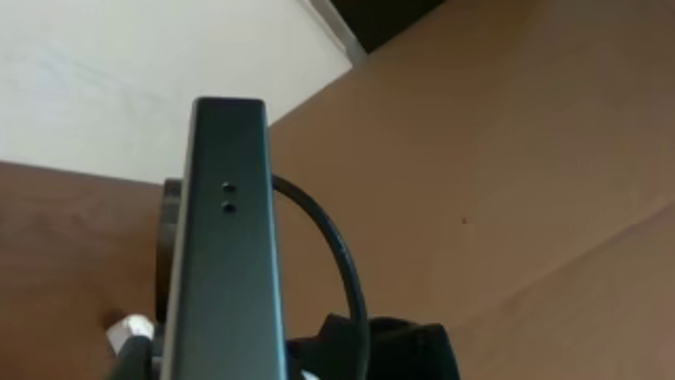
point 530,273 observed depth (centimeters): 100.5
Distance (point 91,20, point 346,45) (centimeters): 52.9
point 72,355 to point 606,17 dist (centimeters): 82.4
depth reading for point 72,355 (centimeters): 63.7
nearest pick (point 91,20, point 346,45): point 91,20
